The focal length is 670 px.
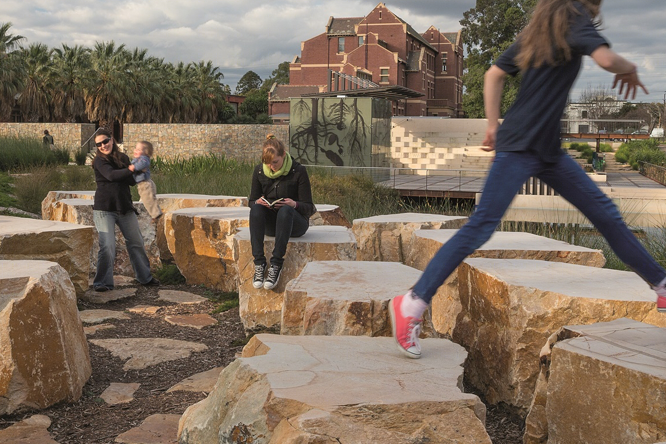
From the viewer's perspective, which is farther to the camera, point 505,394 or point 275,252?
point 275,252

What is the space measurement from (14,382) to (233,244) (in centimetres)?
242

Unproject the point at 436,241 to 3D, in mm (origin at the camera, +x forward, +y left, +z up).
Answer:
(5113, -765, -139)

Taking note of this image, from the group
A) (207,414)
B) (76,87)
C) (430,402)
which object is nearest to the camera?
(430,402)

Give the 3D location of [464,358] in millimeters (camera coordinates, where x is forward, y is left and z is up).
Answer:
(2846, -532, -552)

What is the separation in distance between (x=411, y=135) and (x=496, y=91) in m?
24.4

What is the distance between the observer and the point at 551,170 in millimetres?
2914

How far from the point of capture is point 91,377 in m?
3.89

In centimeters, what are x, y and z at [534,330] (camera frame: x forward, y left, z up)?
(337, -97, -51)

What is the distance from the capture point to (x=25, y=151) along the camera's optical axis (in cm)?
1887

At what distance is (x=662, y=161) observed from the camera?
83.0ft

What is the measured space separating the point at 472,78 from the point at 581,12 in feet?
109

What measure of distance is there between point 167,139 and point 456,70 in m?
41.9

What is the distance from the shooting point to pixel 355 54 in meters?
55.0

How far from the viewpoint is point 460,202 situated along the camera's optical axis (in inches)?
597

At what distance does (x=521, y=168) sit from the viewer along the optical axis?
2.79m

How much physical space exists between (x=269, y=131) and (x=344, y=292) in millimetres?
25325

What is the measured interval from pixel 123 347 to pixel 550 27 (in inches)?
130

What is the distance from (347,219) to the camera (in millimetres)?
8127

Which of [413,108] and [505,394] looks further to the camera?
[413,108]

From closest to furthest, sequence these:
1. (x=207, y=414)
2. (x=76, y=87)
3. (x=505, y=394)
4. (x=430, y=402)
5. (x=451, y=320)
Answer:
(x=430, y=402) → (x=207, y=414) → (x=505, y=394) → (x=451, y=320) → (x=76, y=87)

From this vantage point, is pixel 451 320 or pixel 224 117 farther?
pixel 224 117

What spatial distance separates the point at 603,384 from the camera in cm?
253
